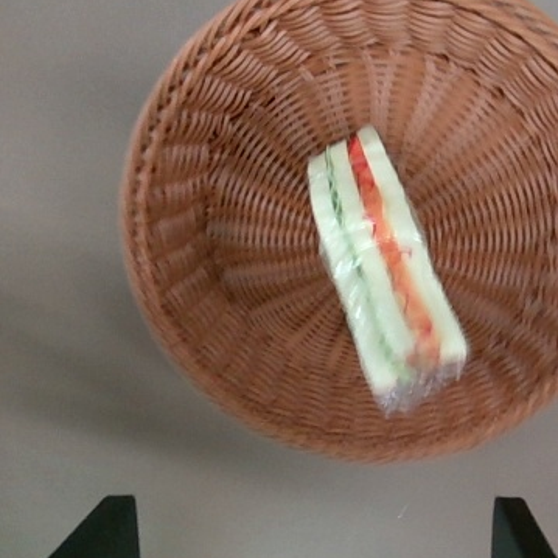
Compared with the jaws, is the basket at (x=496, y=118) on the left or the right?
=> right
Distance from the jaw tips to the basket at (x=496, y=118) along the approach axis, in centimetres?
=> approximately 21.2 cm
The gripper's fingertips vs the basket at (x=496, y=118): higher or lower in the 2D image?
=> lower
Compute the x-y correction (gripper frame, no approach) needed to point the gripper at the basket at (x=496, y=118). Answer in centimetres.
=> right by 9.0 cm, then up by 13.2 cm
